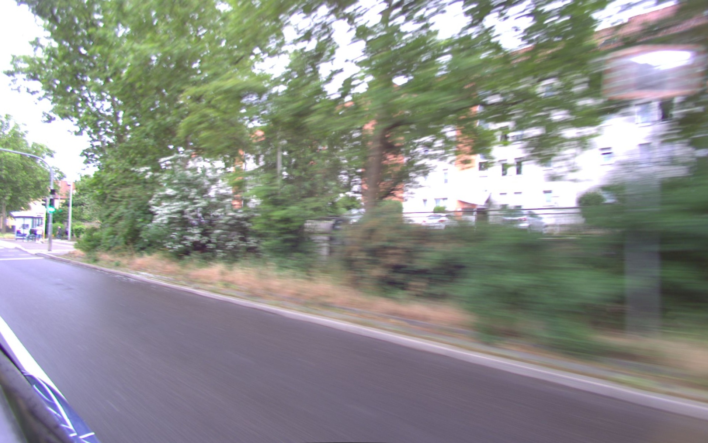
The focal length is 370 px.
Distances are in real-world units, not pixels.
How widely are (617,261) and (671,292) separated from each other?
2.03 ft

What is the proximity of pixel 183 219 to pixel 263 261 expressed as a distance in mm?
2835

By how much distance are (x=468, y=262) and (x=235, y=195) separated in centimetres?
630

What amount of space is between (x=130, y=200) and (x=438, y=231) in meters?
12.3

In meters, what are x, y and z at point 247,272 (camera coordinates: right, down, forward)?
(-2.34, 1.18, 8.56)

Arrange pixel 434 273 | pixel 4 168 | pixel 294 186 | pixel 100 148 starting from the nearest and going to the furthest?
pixel 434 273 < pixel 294 186 < pixel 100 148 < pixel 4 168

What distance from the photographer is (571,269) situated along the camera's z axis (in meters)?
4.56

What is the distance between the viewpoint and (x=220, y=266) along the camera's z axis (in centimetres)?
1074

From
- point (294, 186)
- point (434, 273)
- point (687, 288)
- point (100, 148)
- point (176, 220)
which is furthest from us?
point (100, 148)

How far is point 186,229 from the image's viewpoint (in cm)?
1116

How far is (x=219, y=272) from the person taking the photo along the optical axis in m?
8.69

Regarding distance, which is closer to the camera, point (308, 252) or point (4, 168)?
point (308, 252)

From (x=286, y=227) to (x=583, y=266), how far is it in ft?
17.9

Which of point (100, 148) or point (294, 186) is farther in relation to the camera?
point (100, 148)

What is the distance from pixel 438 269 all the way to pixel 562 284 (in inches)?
74.3

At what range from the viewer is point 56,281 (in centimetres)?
1115

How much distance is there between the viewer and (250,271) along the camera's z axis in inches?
350

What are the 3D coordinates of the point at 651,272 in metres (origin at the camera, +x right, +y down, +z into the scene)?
(3.47, 0.59, 4.22)

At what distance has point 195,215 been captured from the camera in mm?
11972

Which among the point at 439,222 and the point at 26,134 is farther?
the point at 26,134

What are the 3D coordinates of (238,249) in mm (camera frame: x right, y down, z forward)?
(-2933, 757, 9823)

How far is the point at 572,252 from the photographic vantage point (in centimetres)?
449

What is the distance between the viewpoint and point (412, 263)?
598cm
